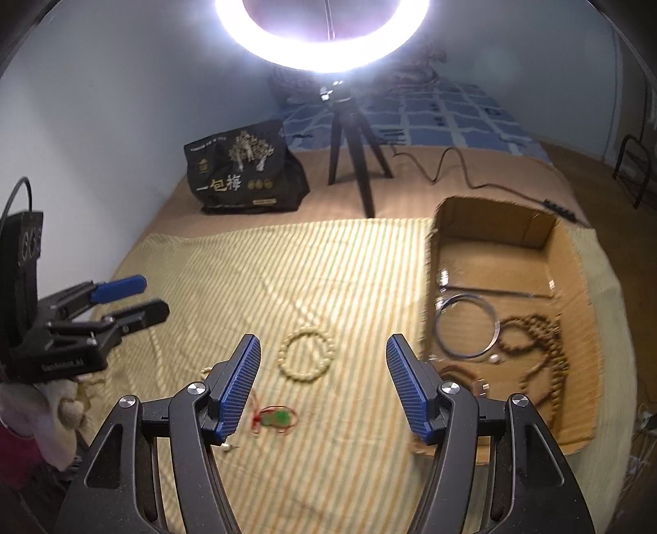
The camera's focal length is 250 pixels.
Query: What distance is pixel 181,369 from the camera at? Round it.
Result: Roughly 0.27 metres from the viewpoint.
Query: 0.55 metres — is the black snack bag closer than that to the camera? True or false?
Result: True
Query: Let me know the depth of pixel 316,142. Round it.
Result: It's roughly 0.60 metres from the lens.
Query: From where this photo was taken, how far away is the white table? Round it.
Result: I don't see any white table in this image.
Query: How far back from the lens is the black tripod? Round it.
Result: 0.32 metres, roughly.
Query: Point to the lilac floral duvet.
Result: I can't spot any lilac floral duvet.
